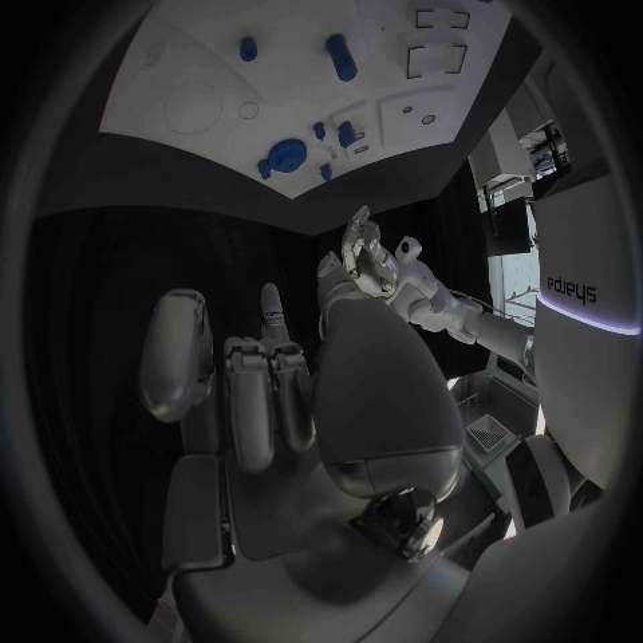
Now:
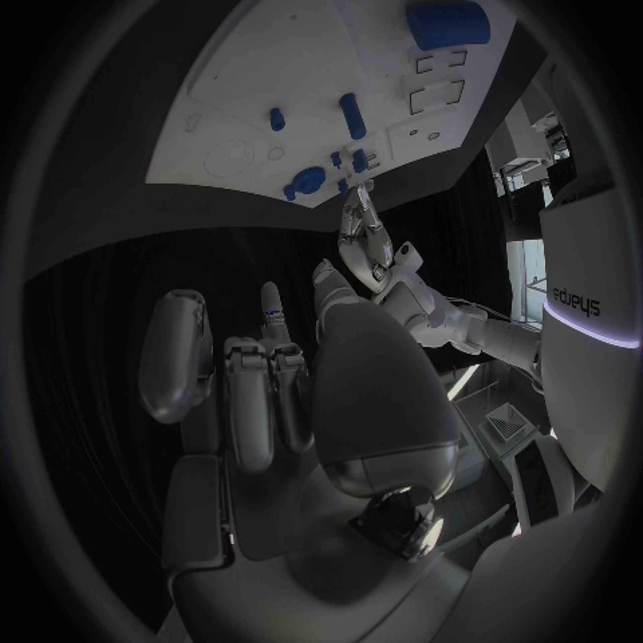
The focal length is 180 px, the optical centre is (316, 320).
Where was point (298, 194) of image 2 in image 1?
[274, 173]
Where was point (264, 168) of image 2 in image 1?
[235, 129]
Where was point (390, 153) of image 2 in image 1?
[380, 136]
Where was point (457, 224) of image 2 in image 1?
[440, 238]
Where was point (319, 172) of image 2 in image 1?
[299, 145]
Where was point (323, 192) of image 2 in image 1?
[304, 176]
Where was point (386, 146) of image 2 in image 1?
[376, 126]
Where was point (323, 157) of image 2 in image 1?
[305, 127]
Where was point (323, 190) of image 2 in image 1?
[304, 174]
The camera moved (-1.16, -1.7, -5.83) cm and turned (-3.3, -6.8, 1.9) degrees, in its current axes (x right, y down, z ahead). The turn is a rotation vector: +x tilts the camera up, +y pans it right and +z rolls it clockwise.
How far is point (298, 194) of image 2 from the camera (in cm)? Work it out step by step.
Match in image 1: (274, 173)
Lens distortion: too large to triangulate
Depth: about 34.3 cm
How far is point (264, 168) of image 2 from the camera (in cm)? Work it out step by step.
Match in image 1: (235, 129)
Lens distortion: too large to triangulate
Depth: about 21.5 cm
